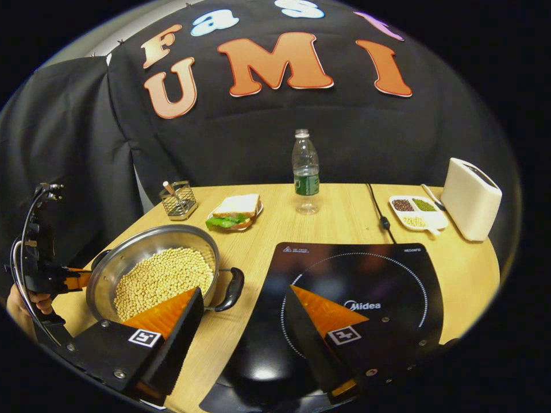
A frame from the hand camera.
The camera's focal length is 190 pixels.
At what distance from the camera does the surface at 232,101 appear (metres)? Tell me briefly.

The camera is separated from the surface at 232,101 by 0.584 meters.

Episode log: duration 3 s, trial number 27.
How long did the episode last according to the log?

3 s

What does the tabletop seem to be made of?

It seems to be made of light-coloured wood or a wood-look laminate.

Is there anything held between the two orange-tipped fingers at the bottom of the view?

No, the fingers are apart and nothing is held between them.

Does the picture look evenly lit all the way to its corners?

No, the corners are black because of the round fisheye view.

